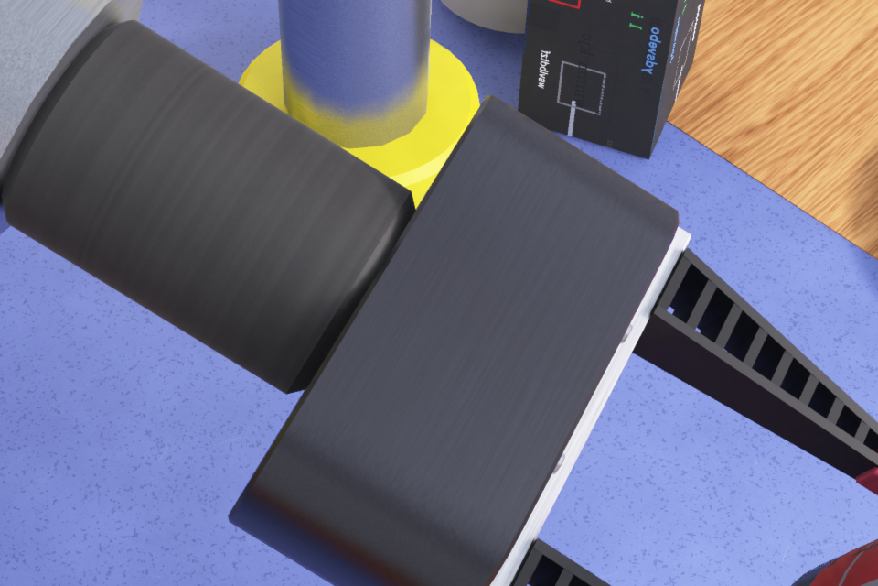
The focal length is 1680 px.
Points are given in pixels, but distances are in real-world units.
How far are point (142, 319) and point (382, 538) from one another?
0.399m

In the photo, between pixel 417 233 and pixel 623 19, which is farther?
pixel 623 19

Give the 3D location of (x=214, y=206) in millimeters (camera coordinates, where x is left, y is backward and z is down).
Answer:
(46, -341, -18)

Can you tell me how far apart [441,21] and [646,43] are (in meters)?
0.144

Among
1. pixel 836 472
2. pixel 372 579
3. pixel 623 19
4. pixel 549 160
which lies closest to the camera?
pixel 372 579

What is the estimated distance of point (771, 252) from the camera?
2.445 feet

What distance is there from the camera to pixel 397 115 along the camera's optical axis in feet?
2.373

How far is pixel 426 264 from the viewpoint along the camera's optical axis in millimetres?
346

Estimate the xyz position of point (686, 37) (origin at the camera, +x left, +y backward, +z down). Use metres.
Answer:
(-0.113, -0.767, -0.117)

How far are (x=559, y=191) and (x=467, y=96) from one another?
39.7cm

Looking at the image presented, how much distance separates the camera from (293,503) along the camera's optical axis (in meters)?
0.331

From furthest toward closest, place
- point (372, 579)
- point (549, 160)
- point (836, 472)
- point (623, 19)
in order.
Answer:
point (623, 19) → point (836, 472) → point (549, 160) → point (372, 579)

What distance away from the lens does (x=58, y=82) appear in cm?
34.2

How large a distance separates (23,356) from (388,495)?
1.318ft

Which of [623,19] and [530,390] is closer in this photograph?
[530,390]

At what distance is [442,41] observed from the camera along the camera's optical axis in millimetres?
827

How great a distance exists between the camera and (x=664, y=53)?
72.8 centimetres

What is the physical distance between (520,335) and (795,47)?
52.7 centimetres

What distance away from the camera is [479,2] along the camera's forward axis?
32.41 inches

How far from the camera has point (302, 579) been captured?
633 mm

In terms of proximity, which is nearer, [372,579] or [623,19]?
[372,579]

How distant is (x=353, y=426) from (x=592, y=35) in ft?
1.435

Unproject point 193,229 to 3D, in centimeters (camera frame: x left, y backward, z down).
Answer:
(5.0, -34.1, -1.3)
